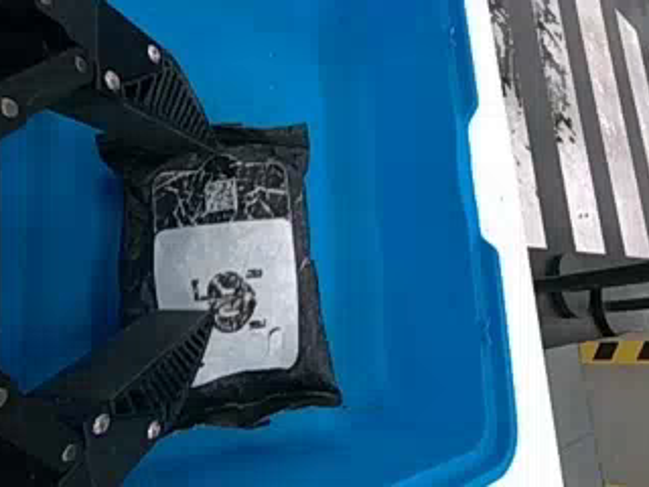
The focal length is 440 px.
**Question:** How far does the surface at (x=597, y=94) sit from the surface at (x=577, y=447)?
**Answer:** 2.33 m

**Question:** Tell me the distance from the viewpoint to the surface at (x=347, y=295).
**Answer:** 0.27 m

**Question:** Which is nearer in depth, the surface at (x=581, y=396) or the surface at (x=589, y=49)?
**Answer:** the surface at (x=581, y=396)

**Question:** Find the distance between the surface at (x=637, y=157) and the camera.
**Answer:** 3.19 m

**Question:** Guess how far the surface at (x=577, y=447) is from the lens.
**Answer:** 1.80 m

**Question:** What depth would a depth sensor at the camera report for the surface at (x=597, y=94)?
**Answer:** 2.86 m

